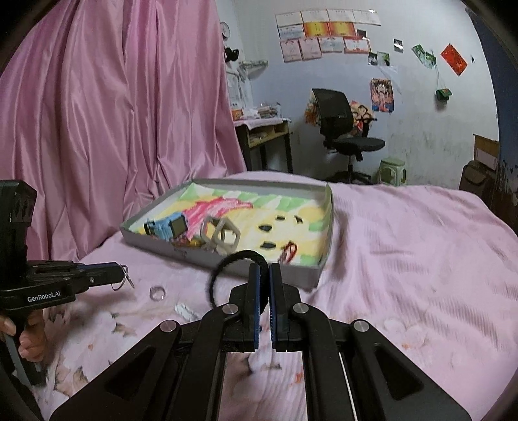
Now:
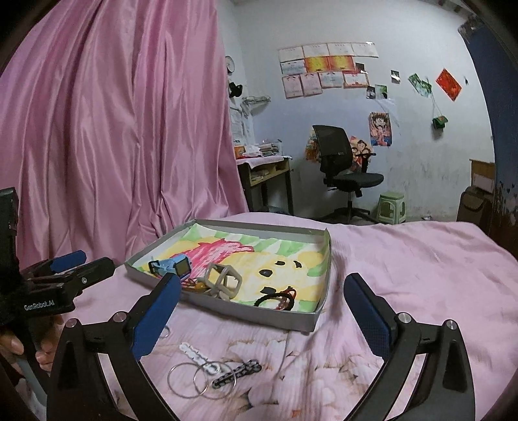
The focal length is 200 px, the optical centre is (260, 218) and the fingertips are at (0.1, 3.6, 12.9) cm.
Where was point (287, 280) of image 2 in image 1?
[288, 235]
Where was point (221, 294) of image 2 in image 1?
[218, 249]
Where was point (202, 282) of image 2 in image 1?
[199, 238]
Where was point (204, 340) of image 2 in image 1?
[201, 300]
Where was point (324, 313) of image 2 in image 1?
[327, 270]
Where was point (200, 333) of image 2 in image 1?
[197, 293]
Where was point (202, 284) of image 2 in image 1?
[198, 239]
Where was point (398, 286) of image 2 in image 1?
[402, 245]
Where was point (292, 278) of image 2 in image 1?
[293, 233]
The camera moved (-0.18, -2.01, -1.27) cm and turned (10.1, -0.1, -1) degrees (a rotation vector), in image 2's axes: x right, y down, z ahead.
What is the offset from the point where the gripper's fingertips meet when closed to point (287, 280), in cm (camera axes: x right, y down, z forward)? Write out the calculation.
In image 1: (288, 235)
Lens distortion: small
With the camera's turn undone = (288, 235) rotated by (-10.1, 0.1, 1) degrees = (289, 272)
Shift in y = 272 − 280 = -8 px, too small to triangulate
Depth by eye ≈ 30.9 cm
Right of the camera ≈ 4.4 cm
Down from the camera ≈ 10.1 cm
From the fingertips = (right, down, depth) − fingertips = (4.4, 10.1, 30.9) − (0.1, 3.6, 12.9) = (4.3, 6.5, 18.0) cm
Between the fingers? no
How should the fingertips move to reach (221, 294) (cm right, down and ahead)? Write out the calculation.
In image 1: (218, 249)
Lens distortion: small
With the camera's turn undone = (218, 249) rotated by (-10.1, 0.1, 1) degrees = (216, 286)
Shift in y = 286 − 294 = -8 px, too small to triangulate
Depth by eye ≈ 24.3 cm
Right of the camera ≈ -5.0 cm
Down from the camera ≈ 9.9 cm
From the fingertips = (right, down, depth) − fingertips = (-5.0, 9.9, 24.3) − (0.1, 3.6, 12.9) = (-5.1, 6.3, 11.4) cm
Between the fingers? no
